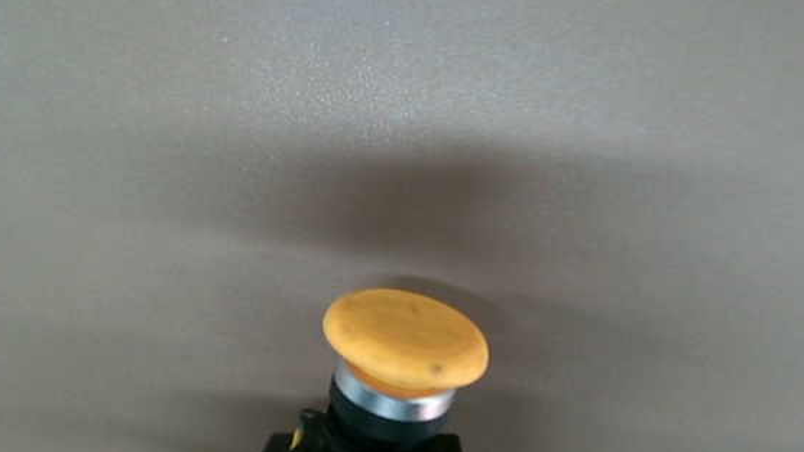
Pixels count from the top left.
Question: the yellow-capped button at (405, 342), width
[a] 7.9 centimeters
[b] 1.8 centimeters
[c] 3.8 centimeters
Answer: [c]

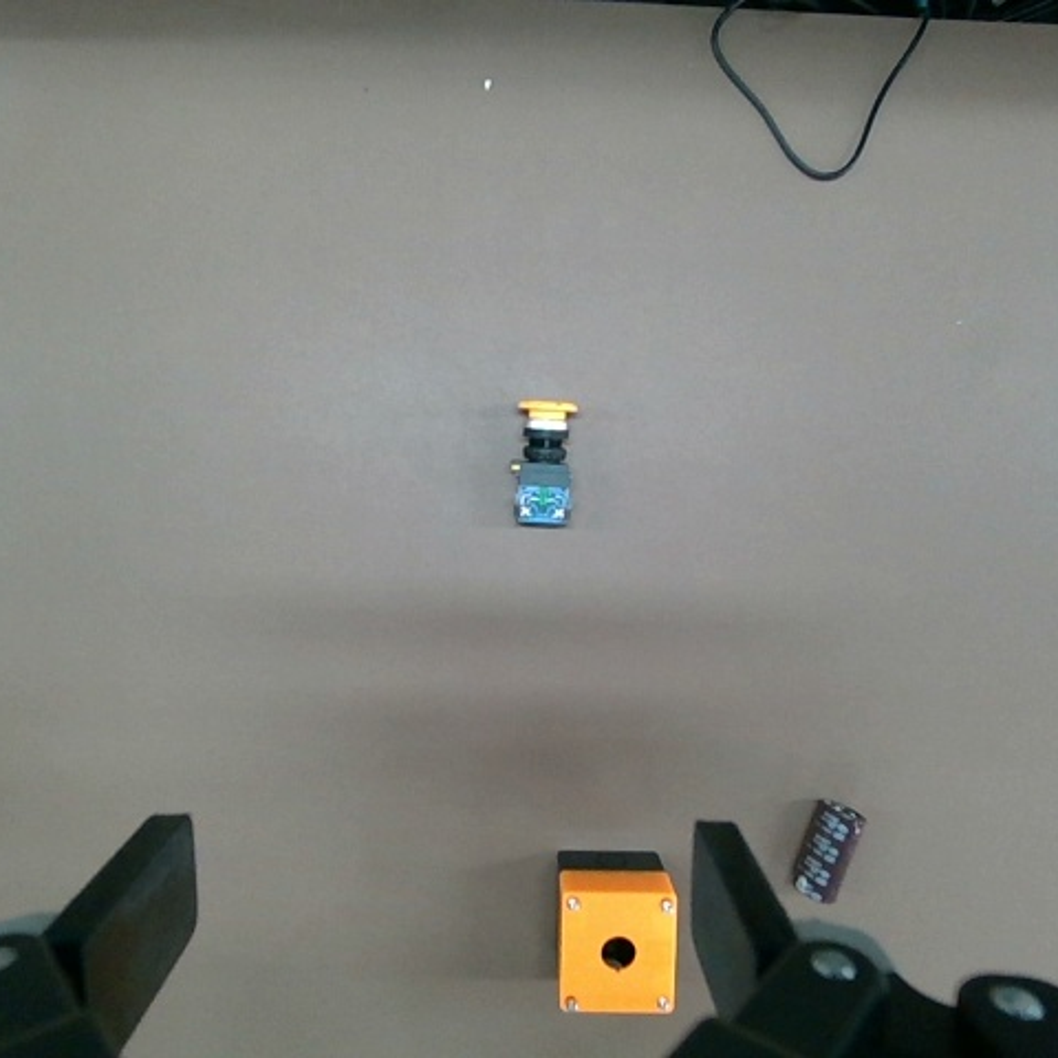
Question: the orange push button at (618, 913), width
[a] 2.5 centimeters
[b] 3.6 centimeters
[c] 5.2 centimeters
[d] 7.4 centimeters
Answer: [d]

